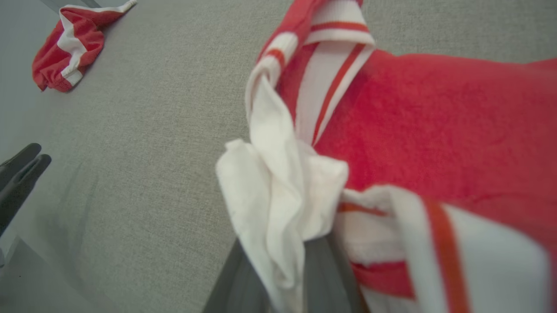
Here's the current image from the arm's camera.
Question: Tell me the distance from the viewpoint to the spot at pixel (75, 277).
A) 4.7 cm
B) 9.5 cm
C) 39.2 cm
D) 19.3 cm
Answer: D) 19.3 cm

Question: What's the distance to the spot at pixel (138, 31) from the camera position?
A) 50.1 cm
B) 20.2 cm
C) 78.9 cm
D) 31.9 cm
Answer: D) 31.9 cm

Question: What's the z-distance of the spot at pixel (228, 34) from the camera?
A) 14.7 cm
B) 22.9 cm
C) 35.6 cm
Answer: B) 22.9 cm

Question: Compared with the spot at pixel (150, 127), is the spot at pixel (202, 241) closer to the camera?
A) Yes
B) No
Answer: A) Yes

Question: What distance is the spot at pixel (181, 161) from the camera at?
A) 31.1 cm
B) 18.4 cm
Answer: B) 18.4 cm

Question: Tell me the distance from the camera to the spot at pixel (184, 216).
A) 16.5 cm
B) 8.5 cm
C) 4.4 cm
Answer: A) 16.5 cm

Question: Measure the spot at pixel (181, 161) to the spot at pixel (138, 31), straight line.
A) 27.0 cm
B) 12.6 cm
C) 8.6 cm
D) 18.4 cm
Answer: A) 27.0 cm

